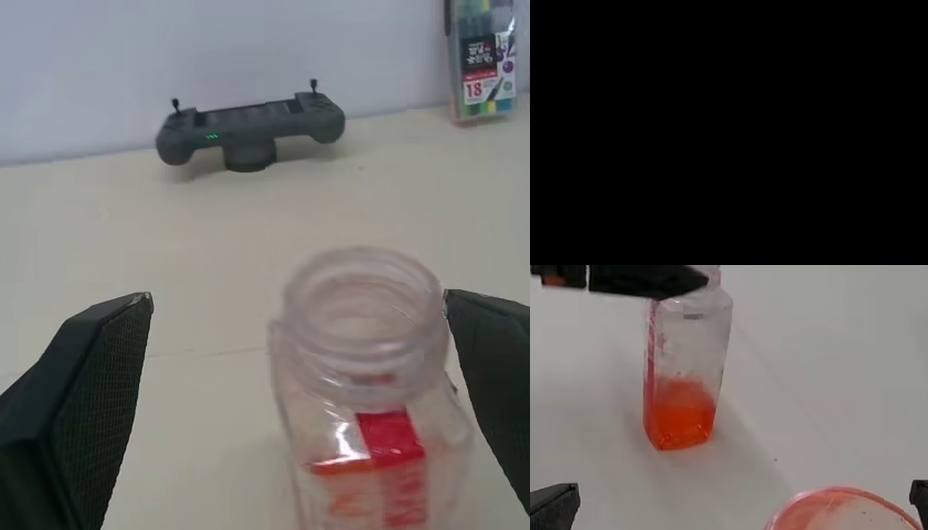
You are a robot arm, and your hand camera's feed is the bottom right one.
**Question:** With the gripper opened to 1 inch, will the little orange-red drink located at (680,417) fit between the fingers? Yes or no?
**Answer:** No.

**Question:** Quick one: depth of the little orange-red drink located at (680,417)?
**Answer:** Approximately 38.7 centimetres.

